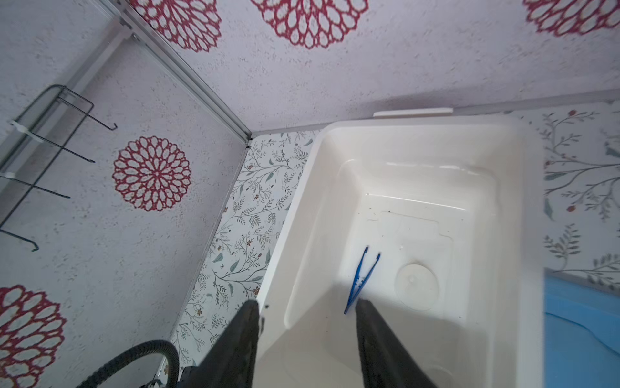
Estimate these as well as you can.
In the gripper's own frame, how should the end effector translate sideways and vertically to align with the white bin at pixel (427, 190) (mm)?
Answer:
Right: 197 mm and down: 73 mm.
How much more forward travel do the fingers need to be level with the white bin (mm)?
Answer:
248 mm.
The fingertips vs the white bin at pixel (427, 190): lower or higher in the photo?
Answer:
Lower.
